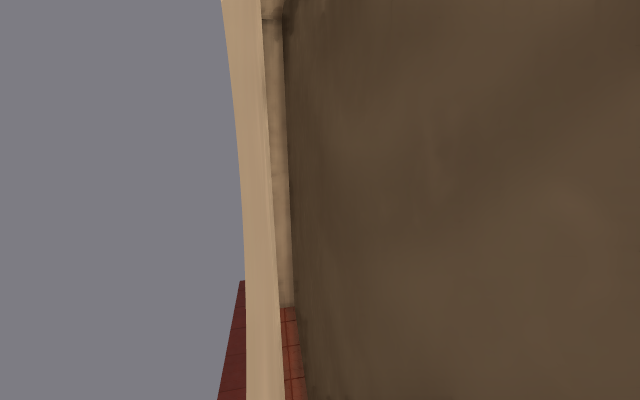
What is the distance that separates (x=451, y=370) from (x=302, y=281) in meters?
1.44

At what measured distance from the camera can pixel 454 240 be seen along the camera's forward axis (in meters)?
0.22

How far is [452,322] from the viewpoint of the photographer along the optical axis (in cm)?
22.8

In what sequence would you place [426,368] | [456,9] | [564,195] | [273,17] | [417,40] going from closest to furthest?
1. [564,195]
2. [456,9]
3. [417,40]
4. [426,368]
5. [273,17]

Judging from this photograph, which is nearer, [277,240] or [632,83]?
[632,83]

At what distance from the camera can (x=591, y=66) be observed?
12.0 cm

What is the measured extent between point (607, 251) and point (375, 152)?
0.901ft

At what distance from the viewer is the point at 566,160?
13.3 centimetres

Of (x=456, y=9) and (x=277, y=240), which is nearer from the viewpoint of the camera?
(x=456, y=9)

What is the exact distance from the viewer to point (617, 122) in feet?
0.37

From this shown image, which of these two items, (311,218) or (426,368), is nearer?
(426,368)

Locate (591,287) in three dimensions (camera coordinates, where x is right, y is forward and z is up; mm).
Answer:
(130, 125, -42)

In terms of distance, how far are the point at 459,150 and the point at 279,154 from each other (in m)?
2.12

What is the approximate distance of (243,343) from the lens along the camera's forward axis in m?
2.21

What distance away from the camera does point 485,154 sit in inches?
7.17

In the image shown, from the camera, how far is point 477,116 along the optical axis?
0.614 feet

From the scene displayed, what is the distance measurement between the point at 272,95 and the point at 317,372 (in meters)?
1.91

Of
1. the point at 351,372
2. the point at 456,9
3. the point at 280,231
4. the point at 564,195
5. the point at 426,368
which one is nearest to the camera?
the point at 564,195

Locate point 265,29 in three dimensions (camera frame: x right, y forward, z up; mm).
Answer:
(-415, 1983, 1297)

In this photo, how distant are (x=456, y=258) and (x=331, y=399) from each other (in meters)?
0.88

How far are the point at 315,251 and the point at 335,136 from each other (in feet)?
1.76

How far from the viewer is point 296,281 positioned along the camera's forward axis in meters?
2.14

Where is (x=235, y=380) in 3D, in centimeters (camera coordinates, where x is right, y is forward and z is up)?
(-61.1, 188.5, -130.5)
